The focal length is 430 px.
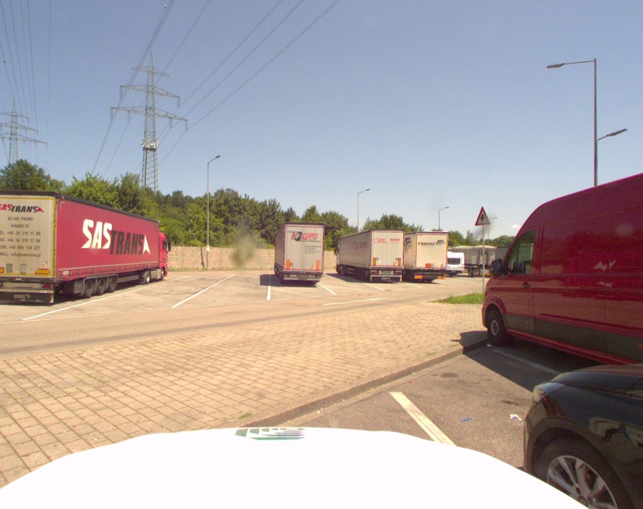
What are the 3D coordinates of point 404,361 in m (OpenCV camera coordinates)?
(1.16, 1.55, 6.49)

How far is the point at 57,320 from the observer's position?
11238 millimetres

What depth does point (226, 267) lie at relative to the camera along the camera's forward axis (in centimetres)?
4962

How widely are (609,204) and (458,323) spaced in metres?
5.41

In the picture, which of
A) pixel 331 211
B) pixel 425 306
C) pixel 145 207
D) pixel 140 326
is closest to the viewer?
pixel 140 326

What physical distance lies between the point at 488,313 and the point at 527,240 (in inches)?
67.0

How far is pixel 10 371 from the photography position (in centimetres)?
504

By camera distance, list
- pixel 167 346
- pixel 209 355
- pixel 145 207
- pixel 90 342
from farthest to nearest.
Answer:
pixel 145 207
pixel 90 342
pixel 167 346
pixel 209 355

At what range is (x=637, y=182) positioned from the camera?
5360 mm

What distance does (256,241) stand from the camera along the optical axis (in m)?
57.7

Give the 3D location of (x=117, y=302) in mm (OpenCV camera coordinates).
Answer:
(-8103, 1870, 15831)

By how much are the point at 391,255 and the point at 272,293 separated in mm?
13820

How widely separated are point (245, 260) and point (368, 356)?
4665cm

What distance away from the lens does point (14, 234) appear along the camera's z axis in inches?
538

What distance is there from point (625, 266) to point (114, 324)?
10.2m

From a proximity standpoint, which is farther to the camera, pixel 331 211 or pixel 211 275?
pixel 331 211

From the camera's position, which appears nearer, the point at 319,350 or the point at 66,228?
the point at 319,350

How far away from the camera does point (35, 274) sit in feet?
45.4

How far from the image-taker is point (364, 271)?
35012mm

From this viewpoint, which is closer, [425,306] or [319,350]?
[319,350]

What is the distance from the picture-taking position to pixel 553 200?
7.02 meters

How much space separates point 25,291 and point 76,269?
2056 millimetres

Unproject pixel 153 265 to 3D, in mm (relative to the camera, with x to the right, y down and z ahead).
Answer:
(-10829, 664, 25913)
